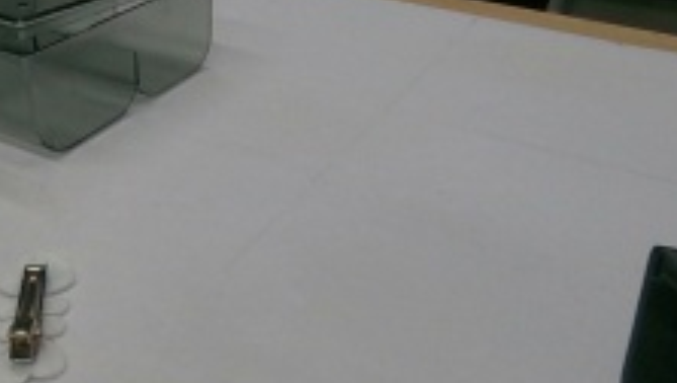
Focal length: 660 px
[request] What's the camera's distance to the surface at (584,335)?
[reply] 19.6 centimetres
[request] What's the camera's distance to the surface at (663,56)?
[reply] 39.2 centimetres
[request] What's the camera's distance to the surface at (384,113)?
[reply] 30.5 centimetres
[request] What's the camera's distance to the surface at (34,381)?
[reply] 15.7 centimetres
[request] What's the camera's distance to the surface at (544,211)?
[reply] 25.0 centimetres
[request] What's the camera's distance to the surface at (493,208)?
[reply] 25.0 centimetres
